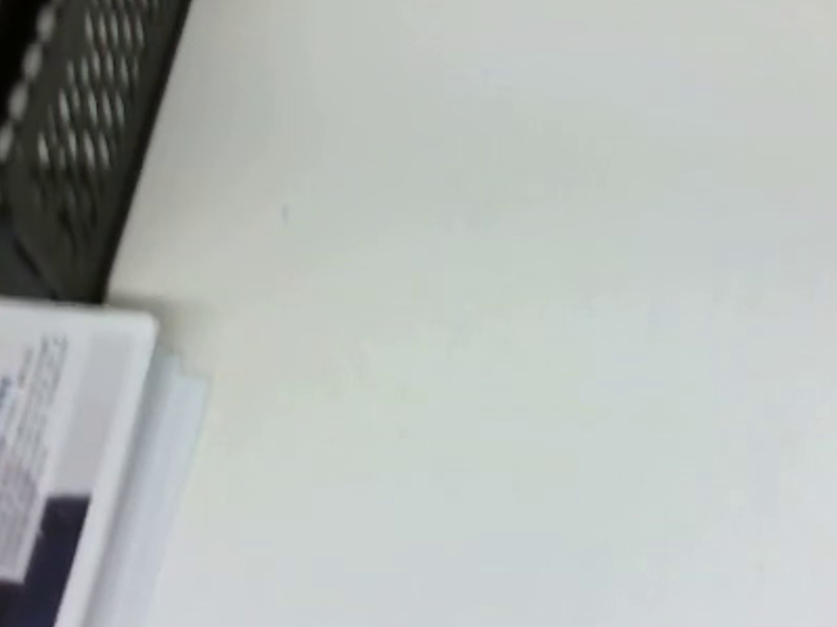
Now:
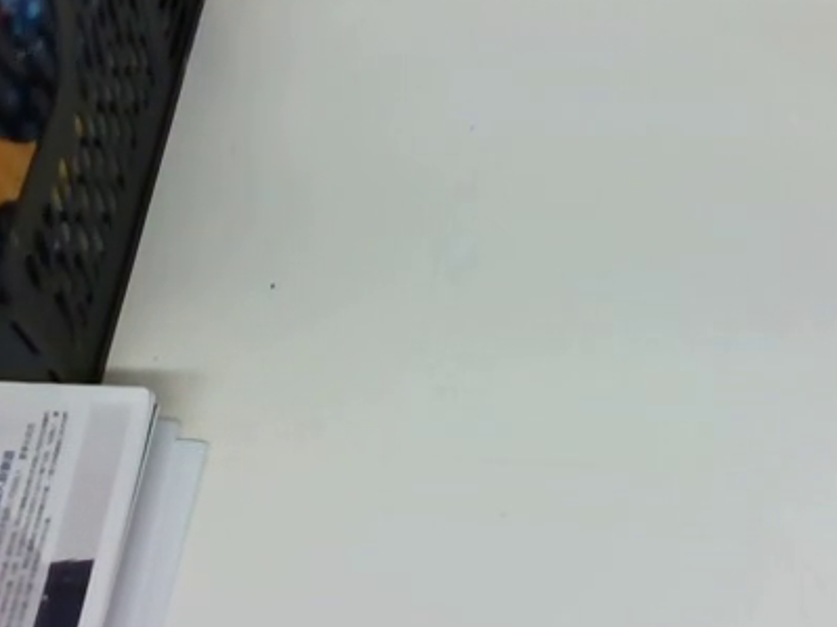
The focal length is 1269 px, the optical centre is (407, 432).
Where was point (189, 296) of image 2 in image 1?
[199, 217]
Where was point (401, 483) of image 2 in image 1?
[414, 428]
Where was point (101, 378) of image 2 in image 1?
[104, 300]
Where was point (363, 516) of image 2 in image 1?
[374, 461]
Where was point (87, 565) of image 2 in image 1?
[84, 501]
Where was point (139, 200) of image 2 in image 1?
[148, 110]
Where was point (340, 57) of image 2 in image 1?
out of view
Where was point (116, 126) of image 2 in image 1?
[128, 28]
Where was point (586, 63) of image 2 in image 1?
out of view
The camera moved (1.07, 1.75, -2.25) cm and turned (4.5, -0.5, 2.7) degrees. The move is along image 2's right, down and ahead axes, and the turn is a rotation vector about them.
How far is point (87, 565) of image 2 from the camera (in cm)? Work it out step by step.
In image 1: (84, 501)
Lens distortion: small
With the camera's turn undone = (84, 501) rotated by (-4.5, 0.5, -2.7) degrees = (99, 616)
Parallax in y = 616 - 565 = 51 px
Pixels from centre = 616 - 432 = 184 px
Depth = (focal length * move down - pixels from centre * move ahead) / parallax = (1269 * 1.75 - 184 * (-2.25)) / 51 = (2220.75 - (-414)) / 51 = 2634.75 / 51 = 51.7 cm
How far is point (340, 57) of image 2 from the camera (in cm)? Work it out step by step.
In image 1: out of view, so can't triangulate
Estimated depth ≈ 65.0 cm
